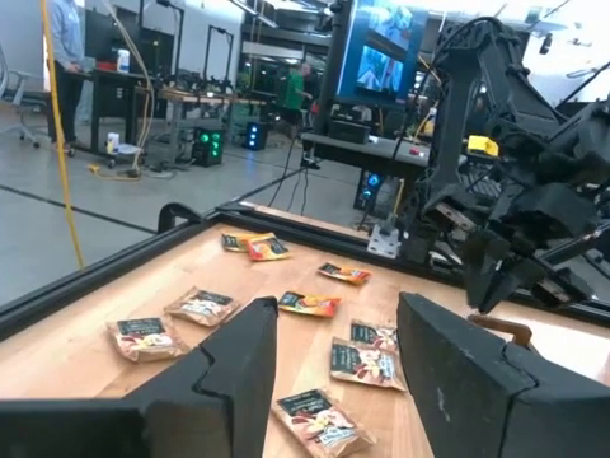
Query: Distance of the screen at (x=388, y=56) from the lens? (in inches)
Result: roughly 53.8in
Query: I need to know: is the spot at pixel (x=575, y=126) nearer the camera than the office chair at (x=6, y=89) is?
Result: yes
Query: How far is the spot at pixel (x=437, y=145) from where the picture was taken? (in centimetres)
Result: roughly 66.9cm
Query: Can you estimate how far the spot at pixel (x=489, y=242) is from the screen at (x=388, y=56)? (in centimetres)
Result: roughly 112.0cm
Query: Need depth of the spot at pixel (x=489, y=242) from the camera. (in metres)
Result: roughly 0.412m
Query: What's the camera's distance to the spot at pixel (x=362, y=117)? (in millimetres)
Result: roughly 1329mm
